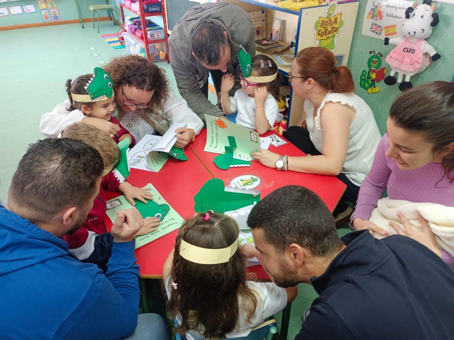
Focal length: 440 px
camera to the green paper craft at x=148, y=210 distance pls 1.45 meters
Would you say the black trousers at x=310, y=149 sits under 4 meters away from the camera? Yes
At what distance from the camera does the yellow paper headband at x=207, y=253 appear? 1.11 meters
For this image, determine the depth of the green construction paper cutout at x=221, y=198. 1.44 meters
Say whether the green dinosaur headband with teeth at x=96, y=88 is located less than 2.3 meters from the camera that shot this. Yes
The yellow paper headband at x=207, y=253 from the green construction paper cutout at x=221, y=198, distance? 0.35 meters
